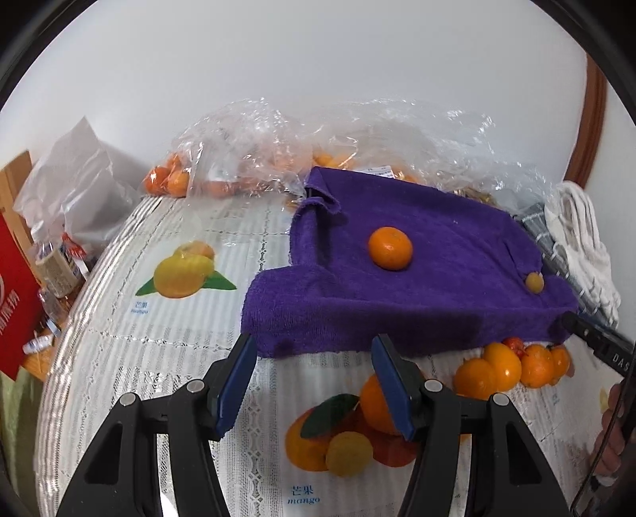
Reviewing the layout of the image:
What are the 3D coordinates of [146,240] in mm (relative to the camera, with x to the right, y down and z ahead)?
(-175, -38, 208)

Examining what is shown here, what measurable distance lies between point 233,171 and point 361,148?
6.75 inches

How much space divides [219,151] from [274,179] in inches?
3.04

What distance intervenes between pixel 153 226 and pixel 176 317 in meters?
0.135

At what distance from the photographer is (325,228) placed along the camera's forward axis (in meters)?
0.222

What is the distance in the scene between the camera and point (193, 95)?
28.1 cm

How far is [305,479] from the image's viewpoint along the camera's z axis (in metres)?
0.097

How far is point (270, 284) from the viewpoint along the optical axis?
0.465ft

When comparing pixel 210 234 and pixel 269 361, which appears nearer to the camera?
pixel 269 361

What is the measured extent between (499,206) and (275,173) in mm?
422

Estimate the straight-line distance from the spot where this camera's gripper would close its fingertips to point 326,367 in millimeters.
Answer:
30

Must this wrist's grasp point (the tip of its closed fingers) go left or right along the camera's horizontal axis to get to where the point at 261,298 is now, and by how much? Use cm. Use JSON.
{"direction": "left", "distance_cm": 3.1}

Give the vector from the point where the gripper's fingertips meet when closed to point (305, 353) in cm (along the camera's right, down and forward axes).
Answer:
(-0.5, 1.5, 2.2)

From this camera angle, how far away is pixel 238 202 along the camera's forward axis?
10.40 inches

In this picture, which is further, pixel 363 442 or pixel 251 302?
pixel 251 302

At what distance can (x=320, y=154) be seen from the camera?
29.3 cm

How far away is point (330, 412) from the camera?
127 millimetres

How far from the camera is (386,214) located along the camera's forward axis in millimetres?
279

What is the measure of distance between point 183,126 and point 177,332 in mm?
364

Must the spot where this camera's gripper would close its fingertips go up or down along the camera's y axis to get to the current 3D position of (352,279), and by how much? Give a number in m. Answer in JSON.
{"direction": "up", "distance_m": 0.032}

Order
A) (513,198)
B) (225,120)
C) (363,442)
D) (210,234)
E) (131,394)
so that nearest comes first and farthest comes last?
(131,394)
(363,442)
(210,234)
(225,120)
(513,198)

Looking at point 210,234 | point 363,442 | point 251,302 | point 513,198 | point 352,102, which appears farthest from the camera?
point 513,198

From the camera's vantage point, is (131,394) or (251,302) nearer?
(131,394)

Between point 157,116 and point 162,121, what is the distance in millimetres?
16

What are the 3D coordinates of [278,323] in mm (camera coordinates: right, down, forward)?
(-21, 27, 138)

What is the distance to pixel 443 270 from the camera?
0.221 meters

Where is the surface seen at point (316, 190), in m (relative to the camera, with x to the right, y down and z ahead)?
(0.002, -0.086, 0.235)
